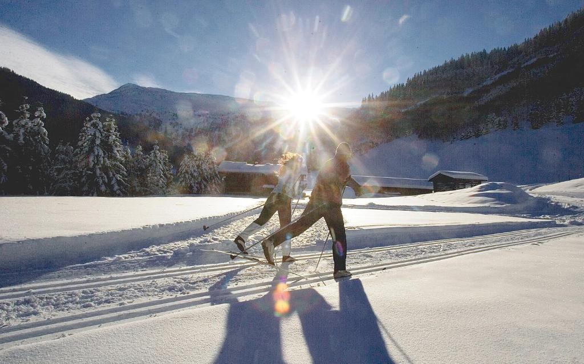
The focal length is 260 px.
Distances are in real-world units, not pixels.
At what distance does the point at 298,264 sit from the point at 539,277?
317 cm

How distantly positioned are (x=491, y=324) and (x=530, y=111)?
95415mm

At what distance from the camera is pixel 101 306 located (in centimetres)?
256

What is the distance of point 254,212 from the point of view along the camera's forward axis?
10.6m

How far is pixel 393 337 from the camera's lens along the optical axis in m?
1.92

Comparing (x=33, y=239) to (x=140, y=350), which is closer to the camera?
(x=140, y=350)

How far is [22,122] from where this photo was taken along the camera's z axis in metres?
22.7

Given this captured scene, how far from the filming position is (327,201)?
371cm

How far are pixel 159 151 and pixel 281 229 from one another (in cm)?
3593

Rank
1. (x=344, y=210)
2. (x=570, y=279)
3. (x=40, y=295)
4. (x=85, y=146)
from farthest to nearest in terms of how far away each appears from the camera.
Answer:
(x=85, y=146) → (x=344, y=210) → (x=570, y=279) → (x=40, y=295)

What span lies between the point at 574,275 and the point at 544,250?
226 centimetres

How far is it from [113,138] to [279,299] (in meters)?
27.1

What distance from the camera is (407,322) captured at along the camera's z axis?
2143 millimetres

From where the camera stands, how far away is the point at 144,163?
32688 mm

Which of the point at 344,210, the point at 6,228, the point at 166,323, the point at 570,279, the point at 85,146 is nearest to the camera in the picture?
the point at 166,323

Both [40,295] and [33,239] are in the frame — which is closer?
[40,295]

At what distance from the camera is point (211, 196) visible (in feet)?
72.7

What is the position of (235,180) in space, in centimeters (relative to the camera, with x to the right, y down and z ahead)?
(-811, -16, 3819)

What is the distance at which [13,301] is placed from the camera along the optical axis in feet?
8.49

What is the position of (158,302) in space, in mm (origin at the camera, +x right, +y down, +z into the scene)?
(-1334, 1201, 2641)

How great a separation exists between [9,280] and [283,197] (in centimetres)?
363

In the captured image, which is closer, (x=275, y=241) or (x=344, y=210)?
(x=275, y=241)

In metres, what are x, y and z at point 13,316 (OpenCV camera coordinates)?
(-2.42, 1.17, 2.30)
